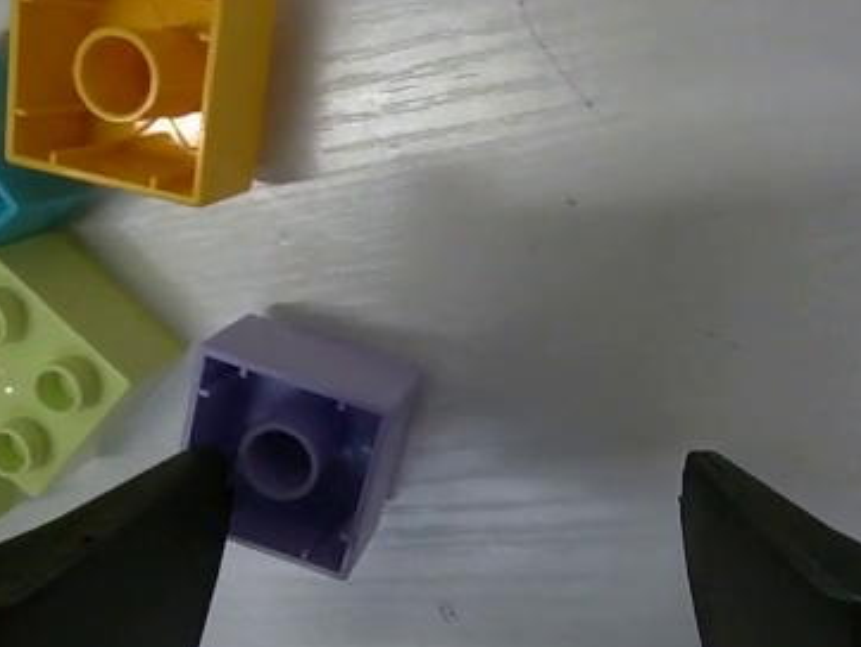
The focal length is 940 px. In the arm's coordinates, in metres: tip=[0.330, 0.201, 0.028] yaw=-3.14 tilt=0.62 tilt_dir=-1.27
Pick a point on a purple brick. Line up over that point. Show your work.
Purple brick: at (300, 443)
Going straight down, the gripper lands at: (470, 440)
Gap right in the picture ≈ -0.025 m
Gap up in the picture ≈ 0.004 m
Picture right, in the arm's axes = (cos(yaw), sin(yaw)) = (cos(-3.14), sin(-3.14)) = (-1.000, -0.002)
Picture up, in the arm's axes = (-sin(yaw), cos(yaw)) = (0.002, -1.000)
Move = gap right × picture right + gap up × picture up = -0.025 × (-1.000, -0.002) + 0.004 × (0.002, -1.000) = (0.025, -0.004) m
New position = tip + move = (0.330, 0.201) + (0.025, -0.004) = (0.355, 0.197) m
Length of the move = √(0.025² + (-0.004)²) = 0.025 m
Lined up before the move (within 0.02 m)? 0.025 ≥ 0.02, so no
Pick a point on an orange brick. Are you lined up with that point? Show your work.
Orange brick: at (141, 70)
Going straight down, the gripper lands at: (470, 440)
Gap right in the picture ≈ -0.045 m
Gap up in the picture ≈ 0.062 m
Picture right, in the arm's axes = (cos(yaw), sin(yaw)) = (cos(-3.14), sin(-3.14)) = (-1.000, -0.002)
Picture up, in the arm's axes = (-sin(yaw), cos(yaw)) = (0.002, -1.000)
Move = gap right × picture right + gap up × picture up = -0.045 × (-1.000, -0.002) + 0.062 × (0.002, -1.000) = (0.045, -0.062) m
New position = tip + move = (0.330, 0.201) + (0.045, -0.062) = (0.375, 0.139) m
Length of the move = √(0.045² + (-0.062)²) = 0.077 m
Lined up (within 0.02 m)? 0.077 ≥ 0.02, so no
